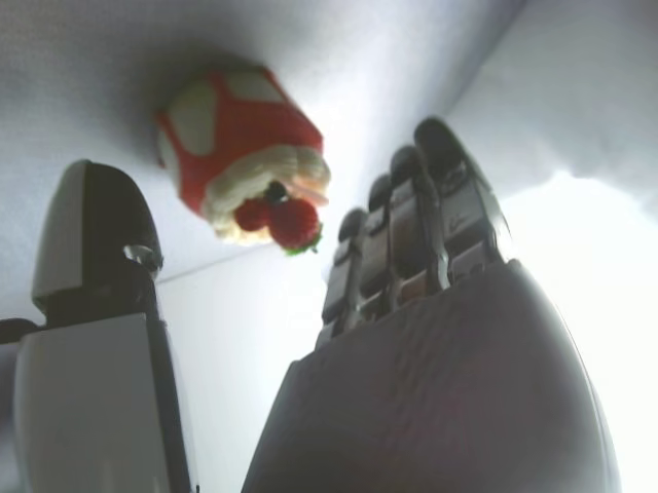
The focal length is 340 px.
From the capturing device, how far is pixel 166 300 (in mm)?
242

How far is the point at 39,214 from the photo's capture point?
142 mm

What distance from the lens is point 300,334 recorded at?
265 millimetres

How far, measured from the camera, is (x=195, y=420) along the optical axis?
0.207 metres

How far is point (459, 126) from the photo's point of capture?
0.920 ft

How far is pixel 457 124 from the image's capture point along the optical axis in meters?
0.281
